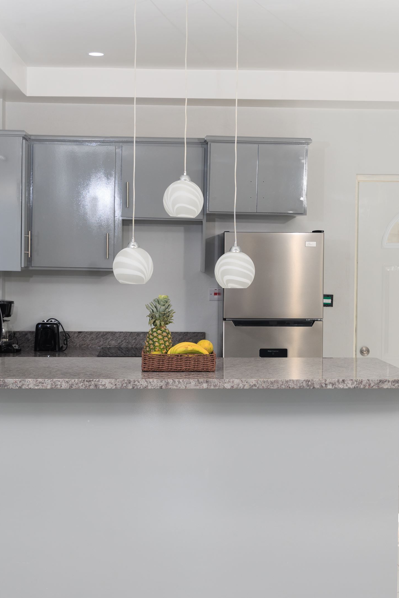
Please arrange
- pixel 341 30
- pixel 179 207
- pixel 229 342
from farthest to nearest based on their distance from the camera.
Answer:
1. pixel 229 342
2. pixel 341 30
3. pixel 179 207

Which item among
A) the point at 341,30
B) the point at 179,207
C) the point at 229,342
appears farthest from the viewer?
the point at 229,342

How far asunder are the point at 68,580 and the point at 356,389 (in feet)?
4.48

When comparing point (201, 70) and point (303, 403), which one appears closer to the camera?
point (303, 403)

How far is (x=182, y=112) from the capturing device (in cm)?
439

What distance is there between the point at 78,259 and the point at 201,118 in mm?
1322

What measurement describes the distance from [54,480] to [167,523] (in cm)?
48

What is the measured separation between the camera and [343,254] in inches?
175

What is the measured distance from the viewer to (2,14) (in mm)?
3131

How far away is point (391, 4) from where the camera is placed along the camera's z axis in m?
2.95

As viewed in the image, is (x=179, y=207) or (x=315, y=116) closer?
(x=179, y=207)

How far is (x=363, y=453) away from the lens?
8.40 feet

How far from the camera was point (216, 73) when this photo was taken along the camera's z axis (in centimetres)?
410

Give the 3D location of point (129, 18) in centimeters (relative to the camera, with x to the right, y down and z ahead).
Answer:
(-36, -145, 318)

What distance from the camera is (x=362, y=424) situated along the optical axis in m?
2.55

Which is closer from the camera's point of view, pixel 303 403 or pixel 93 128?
pixel 303 403

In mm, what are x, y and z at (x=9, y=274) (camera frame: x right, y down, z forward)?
(-1327, -177, 4397)

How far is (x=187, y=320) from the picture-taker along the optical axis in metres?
4.44

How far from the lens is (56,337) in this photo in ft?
13.9

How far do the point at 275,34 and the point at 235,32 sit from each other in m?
0.23

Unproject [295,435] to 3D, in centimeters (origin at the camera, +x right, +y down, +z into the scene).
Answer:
(39, 55, 255)

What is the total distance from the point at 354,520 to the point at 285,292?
5.35ft

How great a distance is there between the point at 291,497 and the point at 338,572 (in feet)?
1.16
